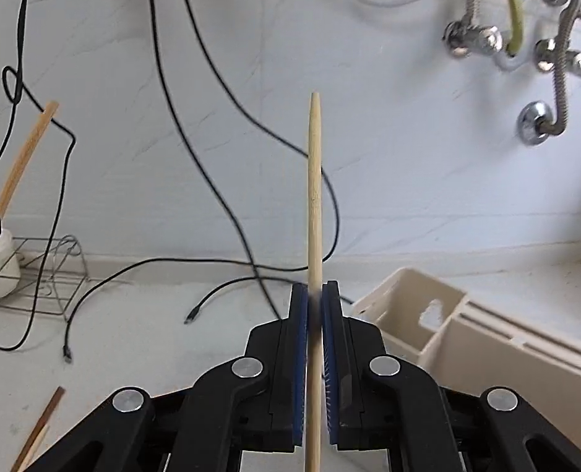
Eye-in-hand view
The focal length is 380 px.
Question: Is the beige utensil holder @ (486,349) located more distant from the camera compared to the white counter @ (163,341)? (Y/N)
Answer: N

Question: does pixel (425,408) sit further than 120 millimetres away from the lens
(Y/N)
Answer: N

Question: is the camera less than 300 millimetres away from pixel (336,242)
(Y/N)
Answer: N

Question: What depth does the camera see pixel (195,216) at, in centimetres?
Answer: 48.5 centimetres

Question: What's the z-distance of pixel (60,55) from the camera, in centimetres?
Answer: 36.5 centimetres

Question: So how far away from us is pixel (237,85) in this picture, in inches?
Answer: 15.9 inches

